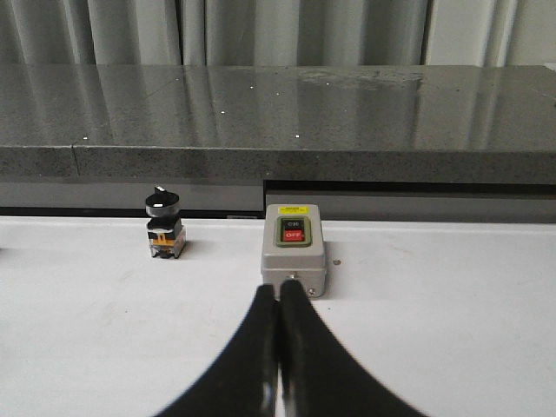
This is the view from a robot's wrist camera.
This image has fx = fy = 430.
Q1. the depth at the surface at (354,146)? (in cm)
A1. 49.5

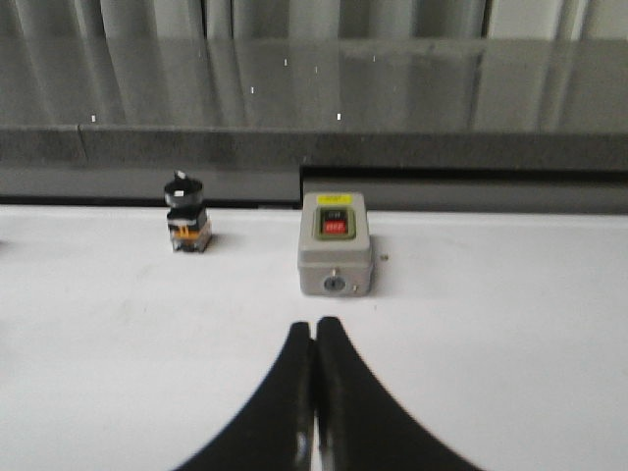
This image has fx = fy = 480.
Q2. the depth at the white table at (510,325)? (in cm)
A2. 36.7

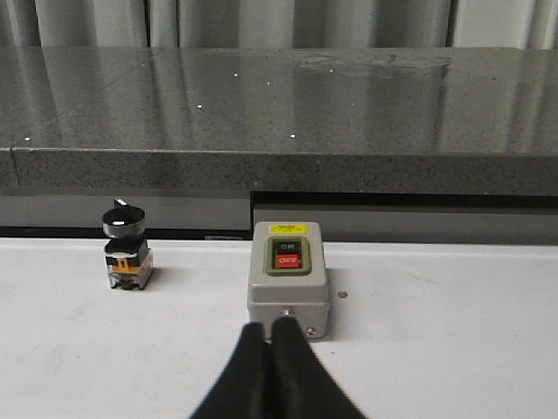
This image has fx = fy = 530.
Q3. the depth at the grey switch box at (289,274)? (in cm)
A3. 38.7

